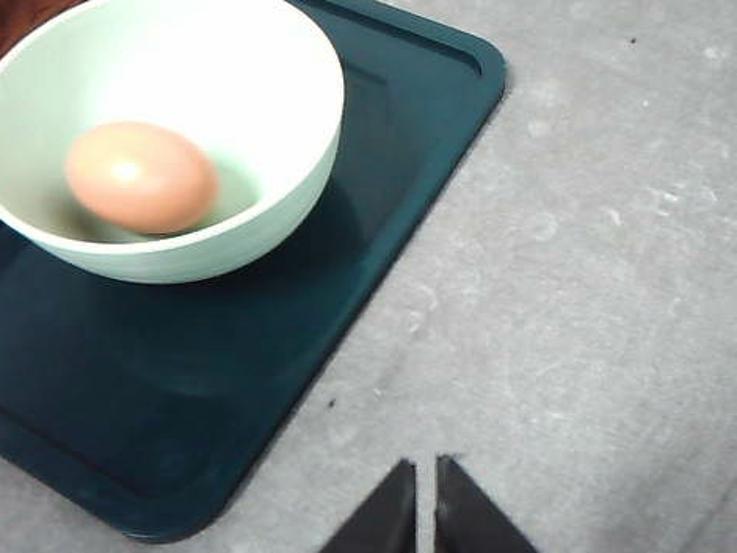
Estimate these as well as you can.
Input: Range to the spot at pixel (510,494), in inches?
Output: Depth: 9.5in.
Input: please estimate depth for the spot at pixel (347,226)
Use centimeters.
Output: Somewhere near 30.2cm.
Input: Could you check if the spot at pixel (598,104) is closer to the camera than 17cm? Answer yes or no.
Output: no
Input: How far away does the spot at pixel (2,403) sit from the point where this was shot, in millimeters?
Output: Its depth is about 271mm.
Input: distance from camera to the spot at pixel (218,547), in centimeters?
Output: I'd estimate 24.0cm.
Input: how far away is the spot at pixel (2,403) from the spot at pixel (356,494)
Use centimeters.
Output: Roughly 13.5cm.
